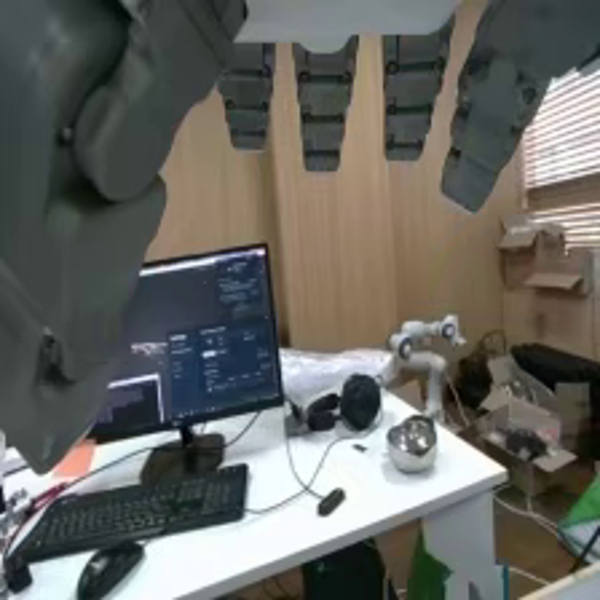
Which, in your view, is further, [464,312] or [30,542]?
[464,312]

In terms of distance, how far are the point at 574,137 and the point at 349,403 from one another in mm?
2859

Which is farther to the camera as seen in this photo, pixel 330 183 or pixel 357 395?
pixel 330 183

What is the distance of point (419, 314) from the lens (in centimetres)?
310.9

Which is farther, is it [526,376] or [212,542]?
[526,376]

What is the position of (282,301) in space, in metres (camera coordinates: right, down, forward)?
(-0.154, 0.015, 2.672)

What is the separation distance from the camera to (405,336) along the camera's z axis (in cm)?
261.2

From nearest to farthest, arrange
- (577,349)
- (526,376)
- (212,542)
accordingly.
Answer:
(212,542), (526,376), (577,349)

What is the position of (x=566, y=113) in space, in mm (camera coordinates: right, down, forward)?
(2029, -1076, 2810)

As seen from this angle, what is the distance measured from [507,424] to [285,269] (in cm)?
151.5

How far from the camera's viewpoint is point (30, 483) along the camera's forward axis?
3.153 ft

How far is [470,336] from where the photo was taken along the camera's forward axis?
3.23 m

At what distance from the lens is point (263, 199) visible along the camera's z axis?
2714 mm

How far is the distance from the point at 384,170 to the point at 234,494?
7.280ft

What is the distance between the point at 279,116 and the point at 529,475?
2.16 metres

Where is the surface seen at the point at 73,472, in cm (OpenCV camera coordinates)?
(-53.8, 30.7, 85.0)

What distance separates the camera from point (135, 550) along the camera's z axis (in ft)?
2.10

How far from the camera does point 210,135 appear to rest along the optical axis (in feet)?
8.54

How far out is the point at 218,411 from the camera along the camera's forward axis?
0.94m

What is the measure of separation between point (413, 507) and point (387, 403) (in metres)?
0.43

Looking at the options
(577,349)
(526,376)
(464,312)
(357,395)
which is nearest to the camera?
(357,395)

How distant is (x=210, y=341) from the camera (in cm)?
94.8

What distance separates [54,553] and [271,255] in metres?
2.15
